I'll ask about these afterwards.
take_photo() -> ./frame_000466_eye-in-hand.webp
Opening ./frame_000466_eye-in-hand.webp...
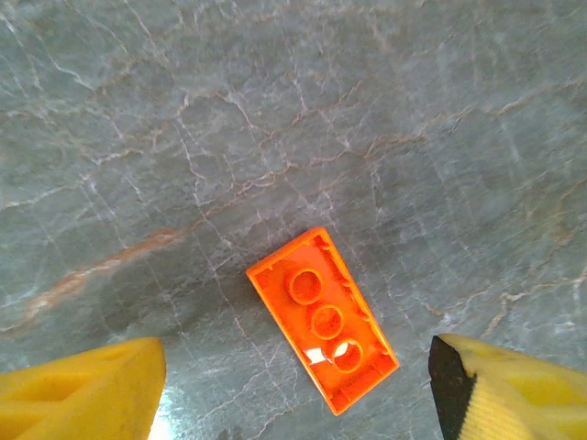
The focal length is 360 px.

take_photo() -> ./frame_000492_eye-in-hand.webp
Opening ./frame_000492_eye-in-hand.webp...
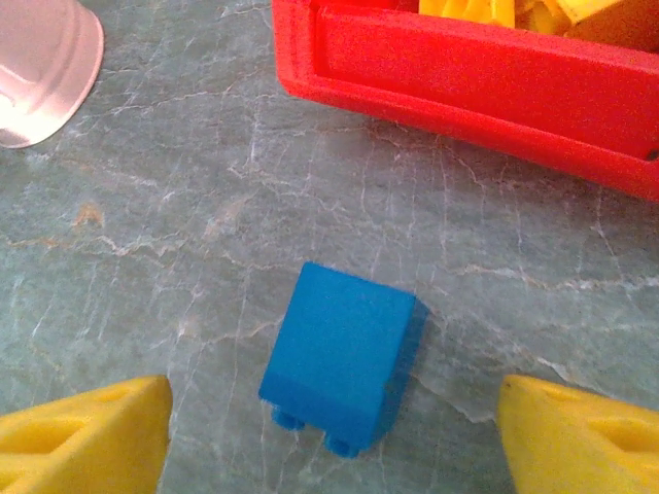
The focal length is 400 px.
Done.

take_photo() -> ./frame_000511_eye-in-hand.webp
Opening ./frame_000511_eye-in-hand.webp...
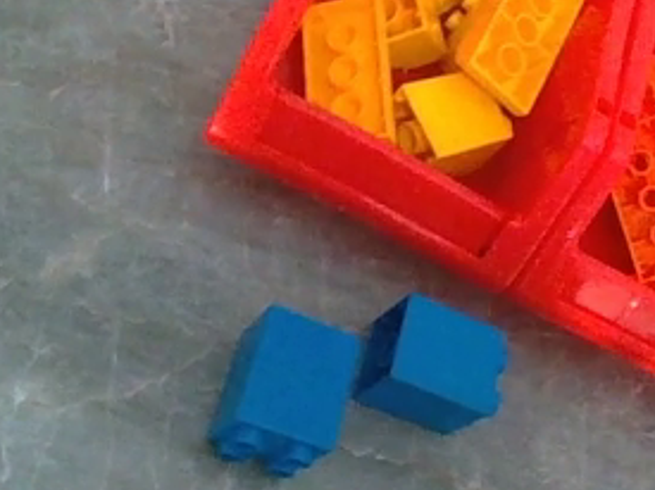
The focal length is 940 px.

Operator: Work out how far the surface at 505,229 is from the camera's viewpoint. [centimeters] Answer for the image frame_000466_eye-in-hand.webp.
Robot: Roughly 17.2 centimetres.
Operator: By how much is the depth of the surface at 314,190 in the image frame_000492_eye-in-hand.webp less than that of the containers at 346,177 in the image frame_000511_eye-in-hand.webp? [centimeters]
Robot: 17.1 centimetres.
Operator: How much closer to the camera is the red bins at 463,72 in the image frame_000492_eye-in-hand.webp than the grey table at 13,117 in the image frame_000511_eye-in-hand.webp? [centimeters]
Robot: 22.5 centimetres.
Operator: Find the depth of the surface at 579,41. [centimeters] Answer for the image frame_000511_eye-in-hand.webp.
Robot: Roughly 35.4 centimetres.
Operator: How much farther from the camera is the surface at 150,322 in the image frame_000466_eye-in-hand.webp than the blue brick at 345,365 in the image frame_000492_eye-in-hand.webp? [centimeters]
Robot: 2.9 centimetres.
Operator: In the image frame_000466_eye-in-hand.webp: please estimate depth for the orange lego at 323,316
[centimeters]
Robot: Roughly 13.4 centimetres.
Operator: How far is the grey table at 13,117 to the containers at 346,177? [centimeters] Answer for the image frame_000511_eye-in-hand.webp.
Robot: Roughly 11.0 centimetres.
